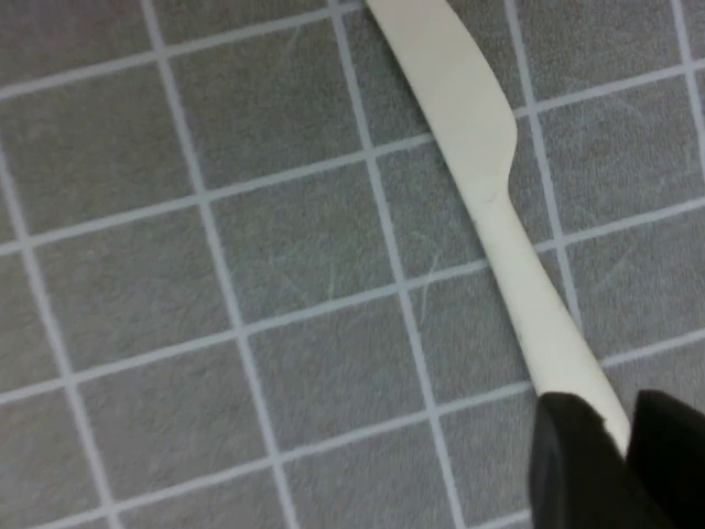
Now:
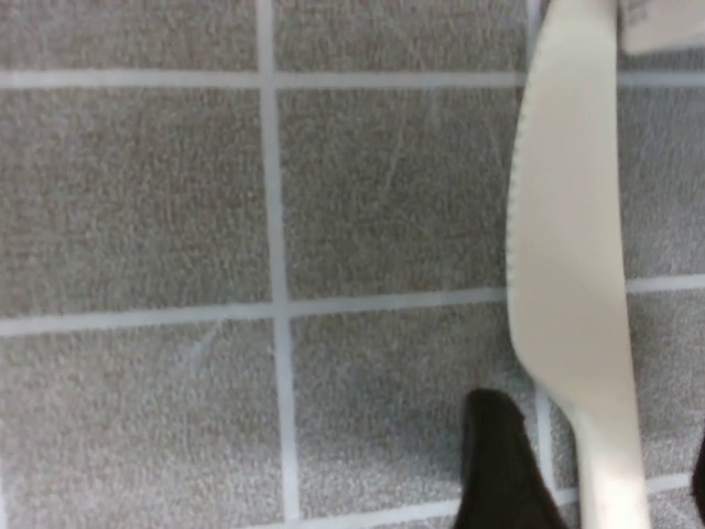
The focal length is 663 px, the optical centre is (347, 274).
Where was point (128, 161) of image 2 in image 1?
out of view
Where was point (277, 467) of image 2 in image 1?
[352, 117]
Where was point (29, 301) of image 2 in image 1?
[184, 31]
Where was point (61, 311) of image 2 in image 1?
[204, 34]
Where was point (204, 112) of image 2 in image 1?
out of view
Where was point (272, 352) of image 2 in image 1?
[335, 42]
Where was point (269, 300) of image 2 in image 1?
[327, 7]
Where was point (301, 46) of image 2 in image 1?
out of view
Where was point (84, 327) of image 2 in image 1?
[219, 43]
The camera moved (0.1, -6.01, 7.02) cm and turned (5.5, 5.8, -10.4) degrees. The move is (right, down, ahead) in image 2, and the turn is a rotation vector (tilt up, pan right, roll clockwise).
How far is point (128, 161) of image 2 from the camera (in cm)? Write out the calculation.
Same point in image 1: out of view, so can't triangulate
Estimated depth ≈ 10.9 cm
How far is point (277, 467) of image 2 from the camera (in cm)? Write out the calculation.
Same point in image 1: (352, 117)
Lens distortion: small
Without the rotation = (352, 117) rotated by (-5.5, -5.8, 10.4) degrees = (308, 180)
Disparity in y = 180 − 467 = -287 px
Pixels from centre = 180 − 274 = -94 px
Depth = (focal length × move down − pixels from centre × move ahead) ÷ disparity = (663 × (-6.01) − (-94) × 7.02) ÷ (-287) = (-3984.63 − (-659.88)) ÷ (-287) = -3324.75 ÷ (-287) = 11.6 cm
